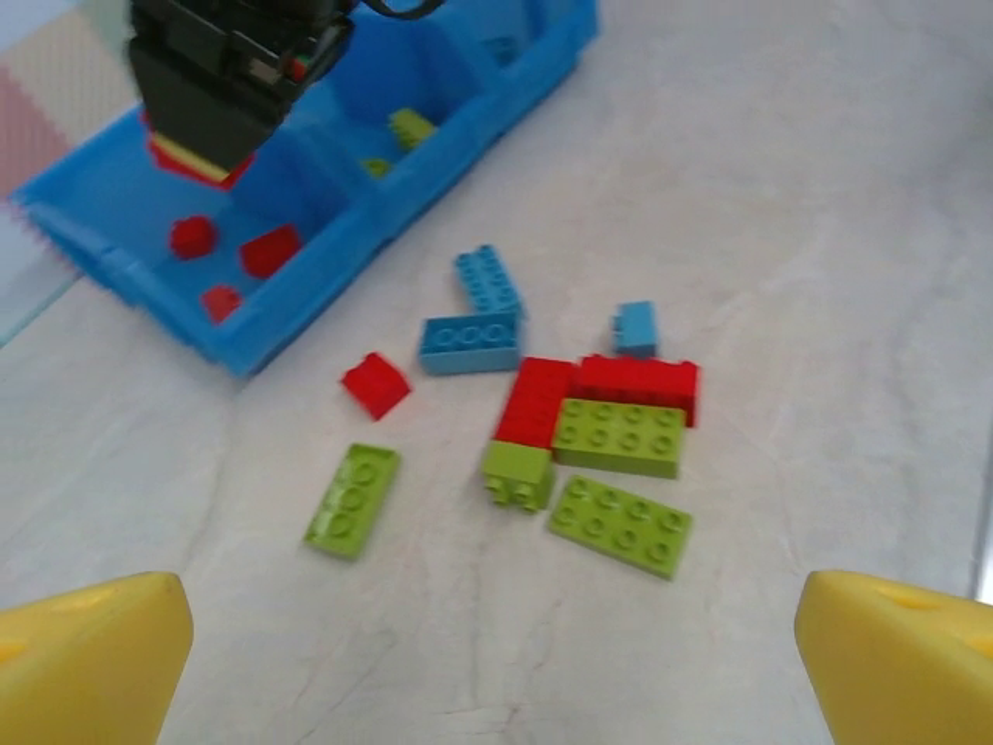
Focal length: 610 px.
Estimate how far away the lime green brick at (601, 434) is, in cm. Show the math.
Physical size ≈ 6.3 cm
Edges: (557, 430), (682, 444)
Size in pixels = √((682 - 557)² + (444 - 430)²) = 126 px
Depth = focal length · physical size / size in pixels = 610 · 6.3 / 126 = 30.5 cm
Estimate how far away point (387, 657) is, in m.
0.293
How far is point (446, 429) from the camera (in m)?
0.366
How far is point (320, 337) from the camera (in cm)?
44.3
